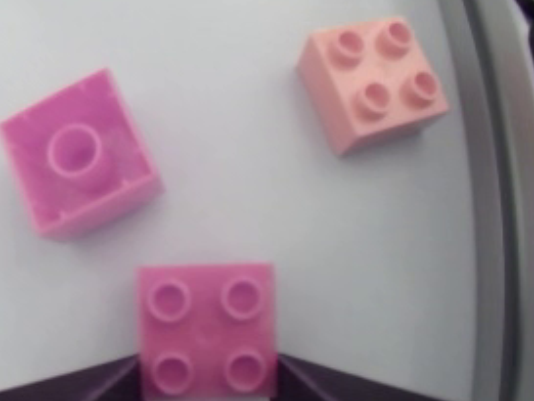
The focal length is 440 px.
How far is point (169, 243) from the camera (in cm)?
11.9
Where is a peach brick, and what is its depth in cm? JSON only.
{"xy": [374, 87], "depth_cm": 10.3}
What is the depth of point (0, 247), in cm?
11.8
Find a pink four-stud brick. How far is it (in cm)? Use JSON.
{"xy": [208, 331], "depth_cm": 9.6}
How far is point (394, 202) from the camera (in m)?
0.122
